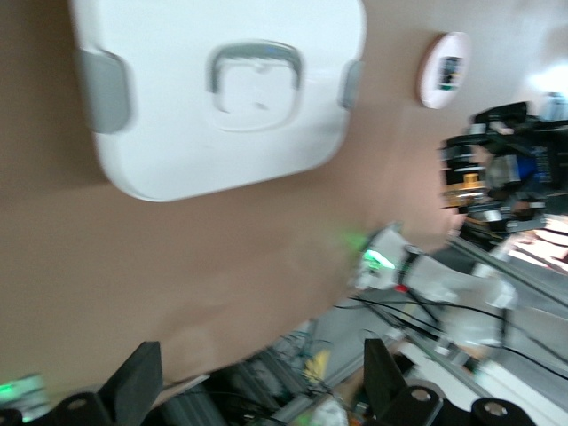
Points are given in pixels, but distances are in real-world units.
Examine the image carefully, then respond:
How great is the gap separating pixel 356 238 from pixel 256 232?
1.280 feet

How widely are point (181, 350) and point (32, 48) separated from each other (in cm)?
60.3

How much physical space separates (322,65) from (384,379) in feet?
1.28

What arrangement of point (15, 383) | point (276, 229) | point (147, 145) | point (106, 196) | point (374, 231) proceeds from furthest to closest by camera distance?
point (374, 231), point (276, 229), point (15, 383), point (106, 196), point (147, 145)

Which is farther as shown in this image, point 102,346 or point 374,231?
point 374,231

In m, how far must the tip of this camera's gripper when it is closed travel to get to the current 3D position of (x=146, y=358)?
0.05

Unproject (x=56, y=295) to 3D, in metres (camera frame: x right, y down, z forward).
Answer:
(-0.340, 0.115, 0.502)

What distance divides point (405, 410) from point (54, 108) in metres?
0.46

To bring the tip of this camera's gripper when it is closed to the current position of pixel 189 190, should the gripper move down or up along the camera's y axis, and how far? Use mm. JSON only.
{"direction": "up", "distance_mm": 92}

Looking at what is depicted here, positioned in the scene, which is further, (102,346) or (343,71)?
(102,346)

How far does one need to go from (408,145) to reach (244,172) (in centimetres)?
65.7

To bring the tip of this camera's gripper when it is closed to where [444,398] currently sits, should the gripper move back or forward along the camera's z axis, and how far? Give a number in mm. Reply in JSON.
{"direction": "back", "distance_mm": 59}

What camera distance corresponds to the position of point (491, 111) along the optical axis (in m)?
0.43

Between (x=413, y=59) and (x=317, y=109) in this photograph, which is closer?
(x=317, y=109)

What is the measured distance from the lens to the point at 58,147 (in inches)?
16.41

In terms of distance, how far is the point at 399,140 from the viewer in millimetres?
891

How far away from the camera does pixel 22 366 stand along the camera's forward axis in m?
0.52

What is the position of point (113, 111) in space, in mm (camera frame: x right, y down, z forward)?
(-150, -91, 294)

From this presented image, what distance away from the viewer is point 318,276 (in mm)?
967

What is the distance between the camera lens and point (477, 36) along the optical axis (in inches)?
35.25

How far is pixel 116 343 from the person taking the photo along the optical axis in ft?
2.03

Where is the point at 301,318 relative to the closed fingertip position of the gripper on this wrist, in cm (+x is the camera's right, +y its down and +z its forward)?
(5.3, 23.9, 85.9)

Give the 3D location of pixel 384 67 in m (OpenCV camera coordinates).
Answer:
(0.204, -0.312, 0.713)

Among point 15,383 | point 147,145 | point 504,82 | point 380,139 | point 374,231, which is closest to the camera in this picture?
point 147,145

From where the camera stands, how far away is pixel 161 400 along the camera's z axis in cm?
77.7

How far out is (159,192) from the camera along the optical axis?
362mm

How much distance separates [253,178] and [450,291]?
728 millimetres
